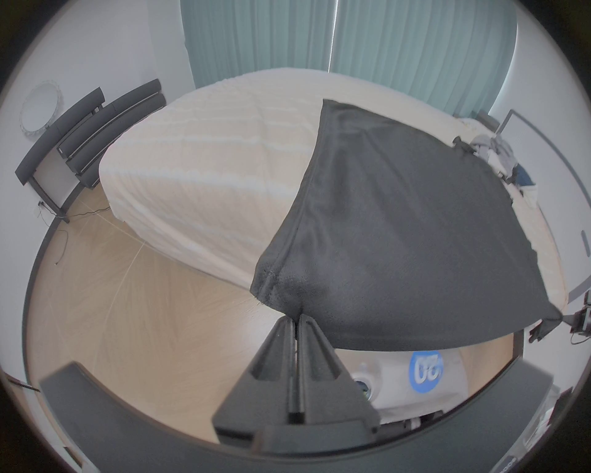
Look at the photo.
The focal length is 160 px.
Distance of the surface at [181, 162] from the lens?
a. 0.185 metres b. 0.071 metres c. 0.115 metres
a
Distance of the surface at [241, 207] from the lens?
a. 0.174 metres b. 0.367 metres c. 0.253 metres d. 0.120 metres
a
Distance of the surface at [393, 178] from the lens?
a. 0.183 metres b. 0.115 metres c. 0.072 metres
a
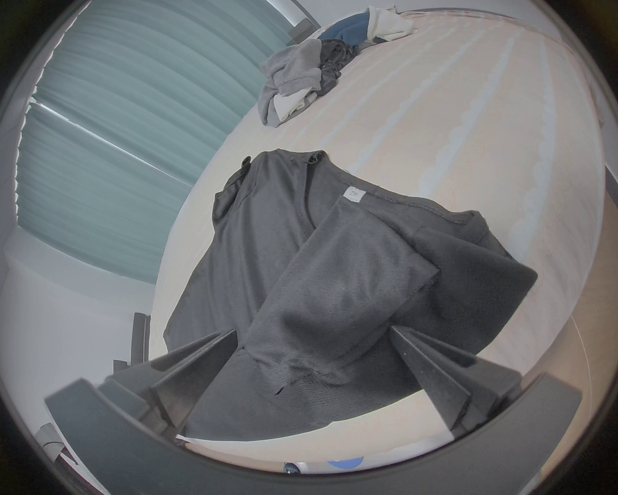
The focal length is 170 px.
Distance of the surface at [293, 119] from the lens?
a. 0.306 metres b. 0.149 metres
a
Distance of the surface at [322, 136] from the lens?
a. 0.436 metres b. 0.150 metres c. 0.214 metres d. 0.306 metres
c
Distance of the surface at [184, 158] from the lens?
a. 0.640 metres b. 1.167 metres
b
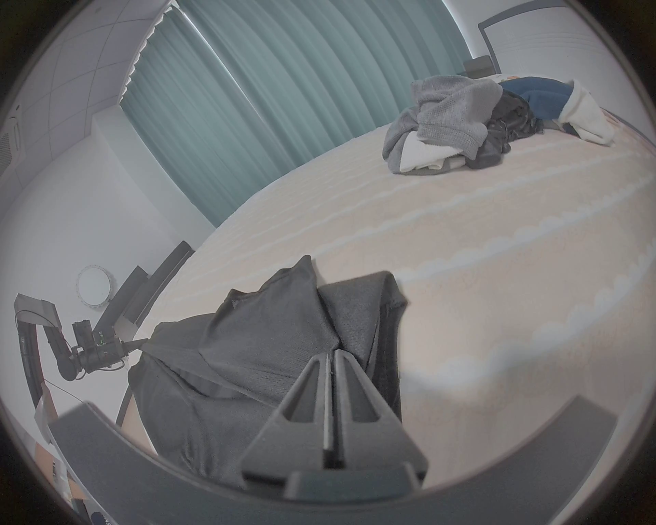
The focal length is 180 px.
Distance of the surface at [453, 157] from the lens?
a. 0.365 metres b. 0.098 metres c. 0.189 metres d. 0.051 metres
c
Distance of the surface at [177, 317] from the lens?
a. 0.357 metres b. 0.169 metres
a
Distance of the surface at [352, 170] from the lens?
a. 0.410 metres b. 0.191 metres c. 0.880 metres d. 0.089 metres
a
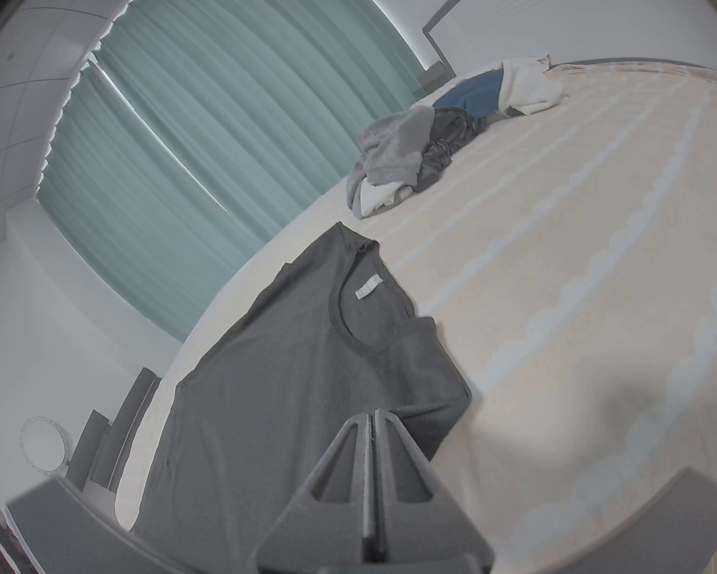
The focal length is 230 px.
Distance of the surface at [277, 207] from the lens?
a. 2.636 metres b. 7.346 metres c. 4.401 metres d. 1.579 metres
d
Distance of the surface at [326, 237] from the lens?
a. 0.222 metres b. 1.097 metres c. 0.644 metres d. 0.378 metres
d
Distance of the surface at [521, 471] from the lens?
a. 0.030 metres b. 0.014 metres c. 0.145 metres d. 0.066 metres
d
